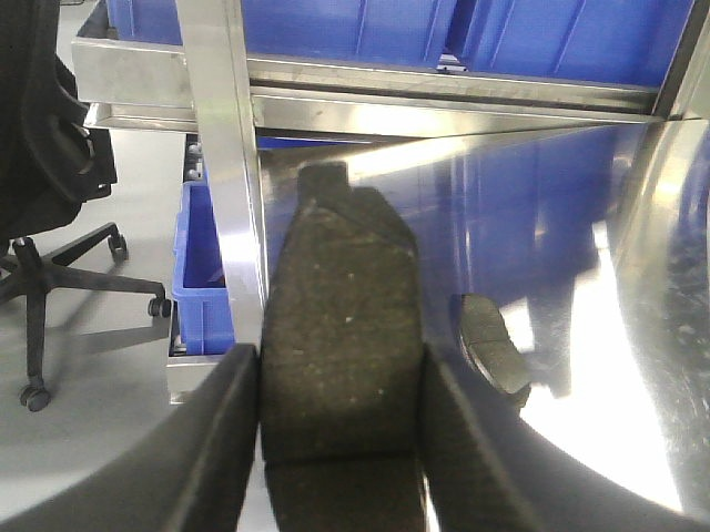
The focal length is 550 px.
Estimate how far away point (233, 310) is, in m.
0.802
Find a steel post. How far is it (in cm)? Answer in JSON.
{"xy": [227, 166], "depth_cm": 66.4}
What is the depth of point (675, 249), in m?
0.519
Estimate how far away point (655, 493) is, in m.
0.328
